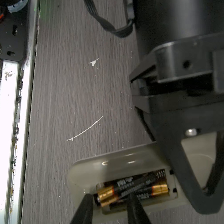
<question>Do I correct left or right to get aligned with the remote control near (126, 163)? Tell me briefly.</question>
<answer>Right, judging by the image.</answer>
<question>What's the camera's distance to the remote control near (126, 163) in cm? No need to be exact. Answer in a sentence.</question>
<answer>Its depth is about 11 cm.</answer>
